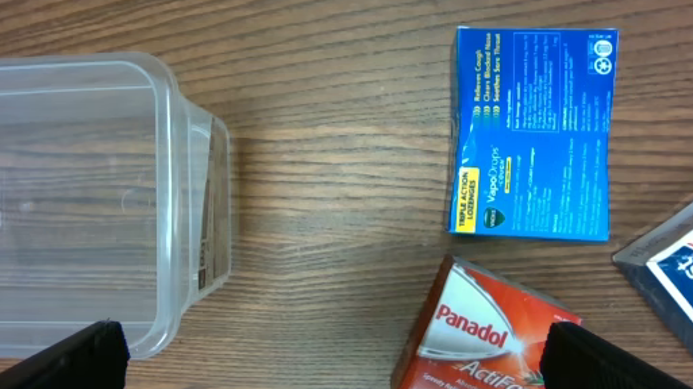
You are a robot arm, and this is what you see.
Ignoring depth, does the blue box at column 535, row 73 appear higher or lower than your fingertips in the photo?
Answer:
higher
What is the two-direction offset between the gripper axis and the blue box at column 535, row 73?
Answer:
right by 0.108 m and up by 0.029 m
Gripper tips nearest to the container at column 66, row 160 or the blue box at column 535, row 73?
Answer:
blue box
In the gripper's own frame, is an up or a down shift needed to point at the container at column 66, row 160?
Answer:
down
